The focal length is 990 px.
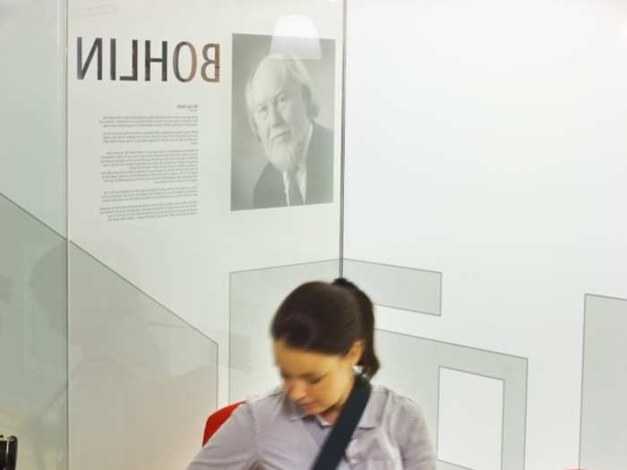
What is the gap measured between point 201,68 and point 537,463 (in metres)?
2.03

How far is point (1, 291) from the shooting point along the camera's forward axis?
3.34m

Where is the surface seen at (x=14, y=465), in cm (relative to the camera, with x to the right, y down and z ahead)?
(-89, 68, 295)

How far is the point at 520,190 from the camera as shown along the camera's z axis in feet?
12.7

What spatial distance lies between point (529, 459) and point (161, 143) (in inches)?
74.3

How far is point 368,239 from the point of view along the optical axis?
443 cm

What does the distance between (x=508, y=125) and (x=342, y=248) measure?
100 centimetres

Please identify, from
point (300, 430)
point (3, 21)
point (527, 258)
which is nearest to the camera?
point (300, 430)

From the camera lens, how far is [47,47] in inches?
134

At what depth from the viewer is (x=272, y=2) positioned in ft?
13.5

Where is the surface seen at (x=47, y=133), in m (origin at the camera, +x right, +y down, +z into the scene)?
(-0.91, -0.35, 3.42)

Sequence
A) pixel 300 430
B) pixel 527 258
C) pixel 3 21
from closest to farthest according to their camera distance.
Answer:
1. pixel 300 430
2. pixel 3 21
3. pixel 527 258

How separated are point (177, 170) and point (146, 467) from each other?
3.80 feet

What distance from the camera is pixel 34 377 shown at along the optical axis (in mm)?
3467

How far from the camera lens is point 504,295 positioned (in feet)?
12.9

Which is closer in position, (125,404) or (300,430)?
(300,430)

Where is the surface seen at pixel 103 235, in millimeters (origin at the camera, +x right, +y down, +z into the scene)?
(-761, 3, 3598)

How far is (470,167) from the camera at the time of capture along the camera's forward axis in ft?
13.3

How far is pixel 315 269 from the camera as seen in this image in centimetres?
441

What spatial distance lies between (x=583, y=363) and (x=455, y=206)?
83 centimetres

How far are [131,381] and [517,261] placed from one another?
5.14 ft

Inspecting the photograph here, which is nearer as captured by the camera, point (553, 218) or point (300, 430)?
point (300, 430)
